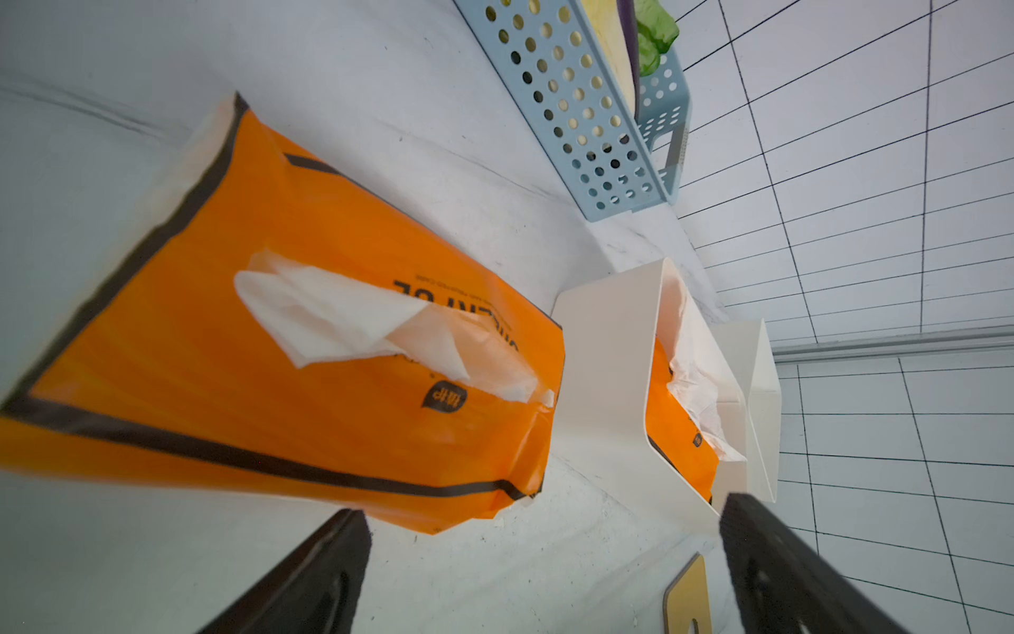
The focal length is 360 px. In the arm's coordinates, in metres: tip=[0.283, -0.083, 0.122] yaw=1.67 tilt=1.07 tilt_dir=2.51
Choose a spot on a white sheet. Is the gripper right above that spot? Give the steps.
White sheet: pixel (339, 323)
Where the gripper would land: (441, 499)
Offset right in the image: about -0.043 m
Offset up in the image: about 0.046 m
Image right, in the arm's axes = (cos(yaw), sin(yaw)) = (cos(1.67), sin(1.67)) = (-0.099, 0.995)
Image up, in the arm's axes = (-sin(yaw), cos(yaw)) = (-0.995, -0.099)
Move = offset right * image right + offset up * image up = -0.043 * (-0.099, 0.995) + 0.046 * (-0.995, -0.099) = (-0.042, -0.047) m
Goal = tip + move = (0.283, -0.083) + (-0.042, -0.047) = (0.241, -0.130) m
Length of the move = sqrt((-0.042)^2 + (-0.047)^2) = 0.063 m
Lined up (within 0.02 m)? 0.063 >= 0.02, so no
